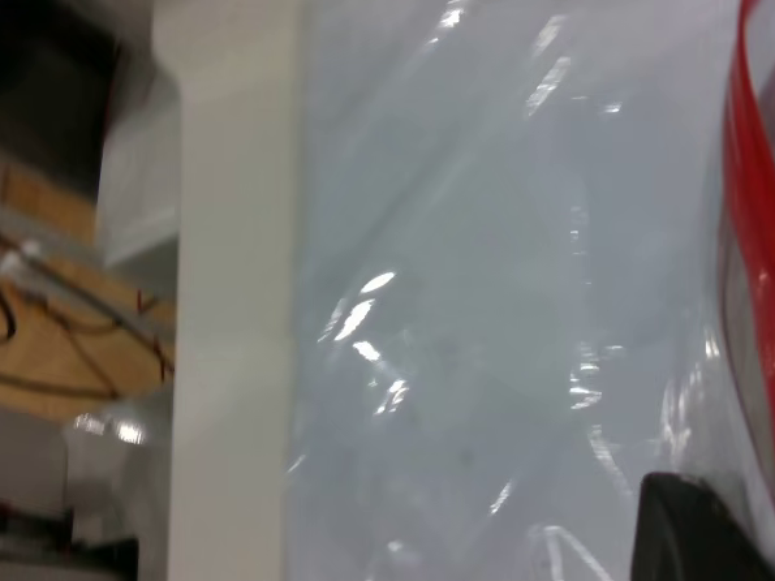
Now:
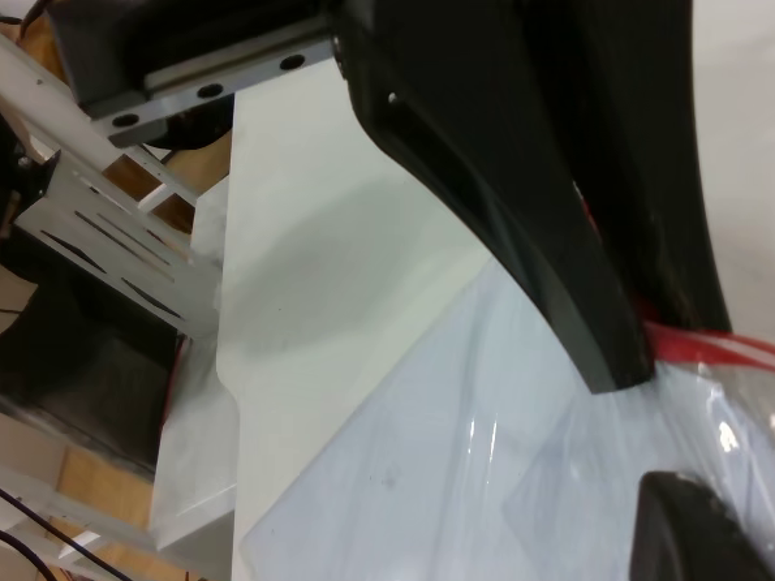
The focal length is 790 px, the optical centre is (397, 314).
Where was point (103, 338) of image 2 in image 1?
[32, 34]
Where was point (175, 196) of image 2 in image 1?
out of view
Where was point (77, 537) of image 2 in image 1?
[18, 249]
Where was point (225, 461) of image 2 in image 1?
[175, 181]
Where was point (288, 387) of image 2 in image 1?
[239, 66]
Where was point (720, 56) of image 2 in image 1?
out of view
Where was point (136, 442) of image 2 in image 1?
[77, 156]
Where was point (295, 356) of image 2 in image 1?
[247, 29]
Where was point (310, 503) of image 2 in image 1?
[265, 198]
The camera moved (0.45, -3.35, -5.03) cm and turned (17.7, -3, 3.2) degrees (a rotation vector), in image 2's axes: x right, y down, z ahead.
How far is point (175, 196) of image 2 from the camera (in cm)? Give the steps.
In image 1: out of view, so can't triangulate
Depth ~ 140.7 cm
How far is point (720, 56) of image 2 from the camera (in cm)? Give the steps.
In image 1: out of view, so can't triangulate
Depth ~ 34.6 cm
